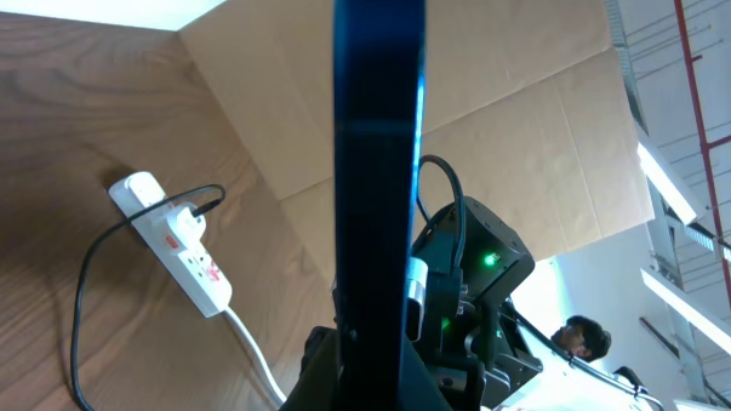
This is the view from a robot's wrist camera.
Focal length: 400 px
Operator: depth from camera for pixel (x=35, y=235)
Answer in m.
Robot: 0.361 m
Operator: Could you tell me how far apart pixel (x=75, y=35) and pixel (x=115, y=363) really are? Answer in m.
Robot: 0.435 m
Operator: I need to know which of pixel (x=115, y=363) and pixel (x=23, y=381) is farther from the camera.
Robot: pixel (x=115, y=363)
